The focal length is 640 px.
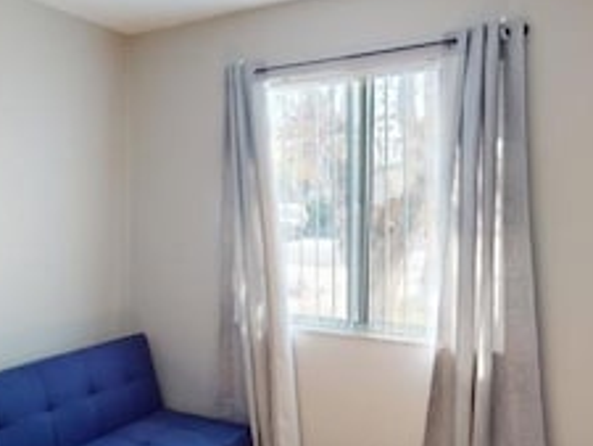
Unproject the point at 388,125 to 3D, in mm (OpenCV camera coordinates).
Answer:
(357, -436, 3047)

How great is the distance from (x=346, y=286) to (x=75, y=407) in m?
1.36

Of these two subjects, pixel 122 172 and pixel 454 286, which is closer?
pixel 454 286

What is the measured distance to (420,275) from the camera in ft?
9.88

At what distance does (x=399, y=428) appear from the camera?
302 cm

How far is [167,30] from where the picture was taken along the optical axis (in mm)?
3421

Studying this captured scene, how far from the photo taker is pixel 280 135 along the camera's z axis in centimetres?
323

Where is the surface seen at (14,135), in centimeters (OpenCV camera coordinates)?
(-130, -40, 274)

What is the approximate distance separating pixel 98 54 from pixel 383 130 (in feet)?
4.99

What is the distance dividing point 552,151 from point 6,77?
7.40 ft

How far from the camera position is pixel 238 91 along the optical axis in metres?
3.20

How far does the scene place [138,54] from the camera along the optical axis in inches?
138

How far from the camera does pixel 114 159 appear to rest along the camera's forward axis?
343 cm

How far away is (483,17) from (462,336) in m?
1.27

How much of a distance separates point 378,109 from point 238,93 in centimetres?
66

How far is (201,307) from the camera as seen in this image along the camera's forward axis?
3368mm

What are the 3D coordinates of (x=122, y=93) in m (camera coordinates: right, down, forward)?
(-1.00, -0.74, 3.51)

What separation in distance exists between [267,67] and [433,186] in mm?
943

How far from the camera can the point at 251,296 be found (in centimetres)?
320

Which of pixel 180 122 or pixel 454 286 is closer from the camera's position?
pixel 454 286
